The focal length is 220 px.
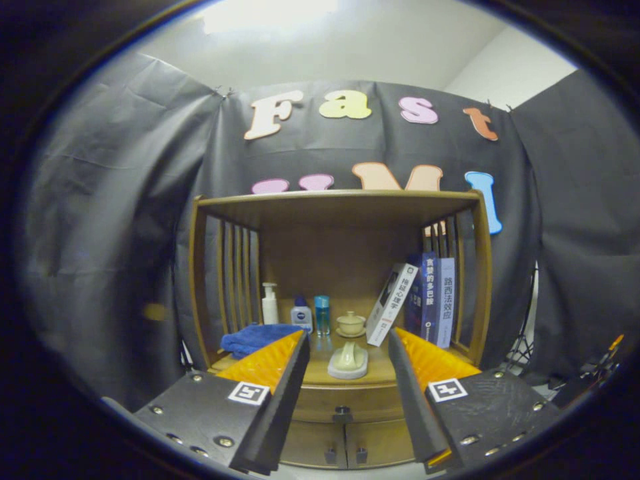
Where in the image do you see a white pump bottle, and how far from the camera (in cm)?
(269, 303), 60.5 cm

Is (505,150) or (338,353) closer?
(338,353)

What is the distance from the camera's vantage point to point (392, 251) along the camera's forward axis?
0.676m

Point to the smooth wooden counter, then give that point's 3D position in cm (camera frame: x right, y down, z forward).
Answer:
(319, 370), at (-1.2, 30.2, 37.1)

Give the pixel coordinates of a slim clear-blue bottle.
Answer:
[322, 315]

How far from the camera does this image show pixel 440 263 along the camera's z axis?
1.419ft

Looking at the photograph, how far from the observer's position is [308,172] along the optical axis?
31.32 inches

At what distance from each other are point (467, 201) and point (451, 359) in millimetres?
394

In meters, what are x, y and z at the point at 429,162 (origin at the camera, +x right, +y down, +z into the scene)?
(0.424, -0.366, 0.747)

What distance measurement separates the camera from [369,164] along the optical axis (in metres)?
0.762

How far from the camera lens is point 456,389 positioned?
2.03 inches

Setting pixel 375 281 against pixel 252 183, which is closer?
pixel 375 281

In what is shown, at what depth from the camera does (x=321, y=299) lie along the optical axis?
585mm

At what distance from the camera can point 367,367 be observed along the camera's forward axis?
346 millimetres

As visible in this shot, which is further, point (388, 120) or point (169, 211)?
point (388, 120)

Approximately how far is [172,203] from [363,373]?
0.878m

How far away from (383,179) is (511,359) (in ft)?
4.497

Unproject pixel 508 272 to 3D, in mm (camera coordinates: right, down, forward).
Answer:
(776, 148, 649)

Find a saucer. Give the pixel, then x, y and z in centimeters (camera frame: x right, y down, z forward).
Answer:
(345,335), at (6.4, 30.4, 55.0)

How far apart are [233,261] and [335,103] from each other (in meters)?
0.913

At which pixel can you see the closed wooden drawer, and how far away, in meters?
(346, 401), 0.282 meters

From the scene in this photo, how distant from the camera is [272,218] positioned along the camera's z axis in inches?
21.05
